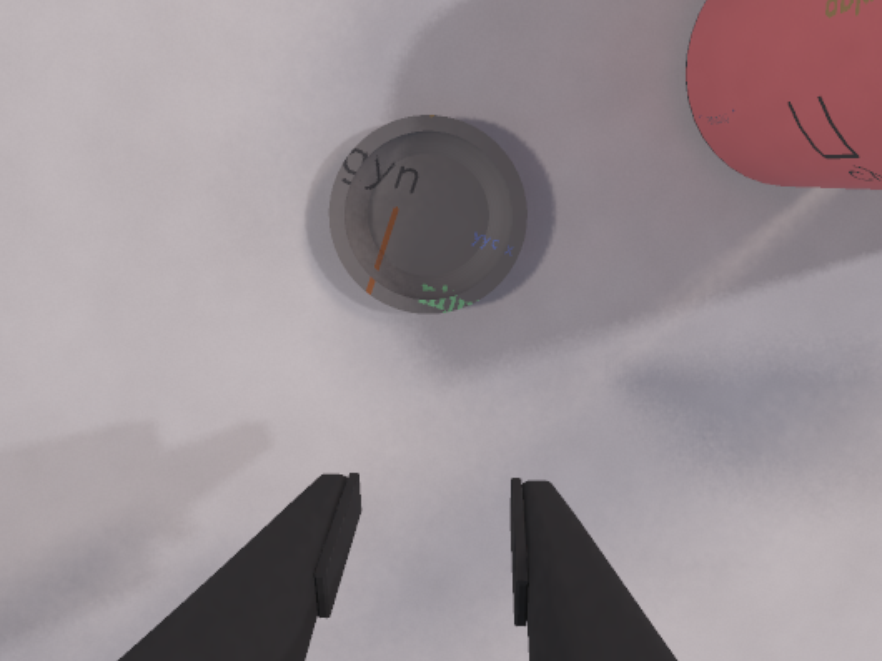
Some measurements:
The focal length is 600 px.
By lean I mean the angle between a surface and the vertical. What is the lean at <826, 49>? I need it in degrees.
0
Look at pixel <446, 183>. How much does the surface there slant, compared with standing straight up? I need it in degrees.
90
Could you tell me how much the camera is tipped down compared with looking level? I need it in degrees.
75
